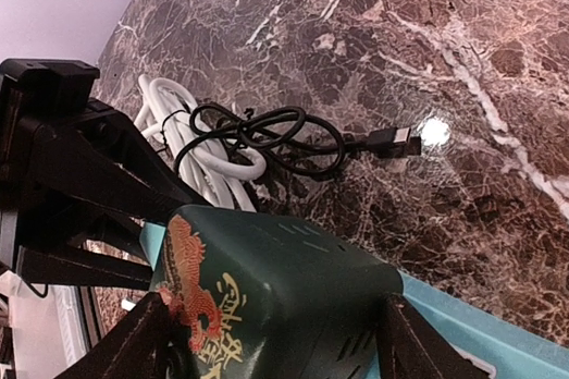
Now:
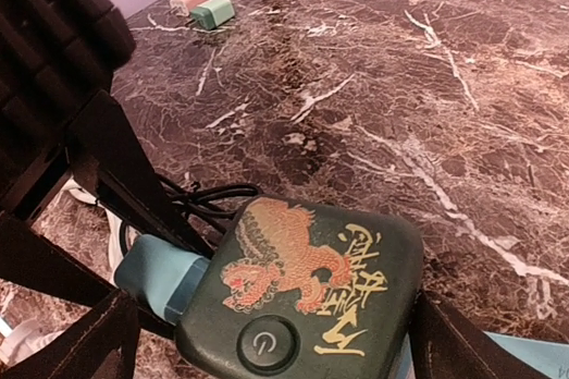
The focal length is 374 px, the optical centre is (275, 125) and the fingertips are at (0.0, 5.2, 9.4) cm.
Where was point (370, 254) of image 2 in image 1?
[235, 317]
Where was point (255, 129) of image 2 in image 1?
[287, 36]
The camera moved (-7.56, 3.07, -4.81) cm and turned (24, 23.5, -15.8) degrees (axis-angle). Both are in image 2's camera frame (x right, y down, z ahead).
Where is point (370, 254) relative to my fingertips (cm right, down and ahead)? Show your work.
In image 1: (235, 317)
Lens distortion: significant, but it mostly cancels in the depth
Corrected for the turn = (235, 317) rotated by (-24, -23.5, 15.8) degrees = (-132, 617)
Shift in x = -132 - 370 = -502 px
Pixels from centre = -132 - 275 = -407 px
Depth = (focal length * move right - pixels from centre * move ahead) / shift = (374 * (-7.56) - (-407) * (-4.81)) / (-502) = (-2827.44 - 1957.67) / (-502) = -4785.11 / (-502) = 9.5 cm
Right of the camera ~ 2.6 cm
Down from the camera ~ 3.5 cm
Offset = (right, down, depth) - fingertips = (2.6, 3.5, 9.5) - (0.0, 5.2, 9.4) = (2.6, -1.7, 0.1) cm
Would the fingertips close on that exact spot? maybe
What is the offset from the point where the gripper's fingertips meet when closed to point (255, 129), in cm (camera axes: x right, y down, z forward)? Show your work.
In image 1: (287, 36)
Lens distortion: small
Corrected for the turn = (287, 36) rotated by (-24, -23.5, 15.8) degrees = (130, 179)
Shift in x = 130 - 255 = -125 px
Pixels from centre = 130 - 275 = -145 px
Depth = (focal length * move right - pixels from centre * move ahead) / shift = (374 * (-7.56) - (-145) * (-4.81)) / (-125) = (-2827.44 - 697.45) / (-125) = -3524.89 / (-125) = 28.2 cm
Right of the camera = (x - centre x) * depth / focal length = (255 - 275) * 28.2 / 374 = -1.5 cm
Down from the camera = (y - centre y) * depth / focal length = (129 - 125) * 28.2 / 374 = 0.3 cm
Offset = (right, down, depth) - fingertips = (-1.5, 0.3, 28.2) - (0.0, 5.2, 9.4) = (-1.5, -4.9, 18.8) cm
Would the fingertips close on that exact spot? no
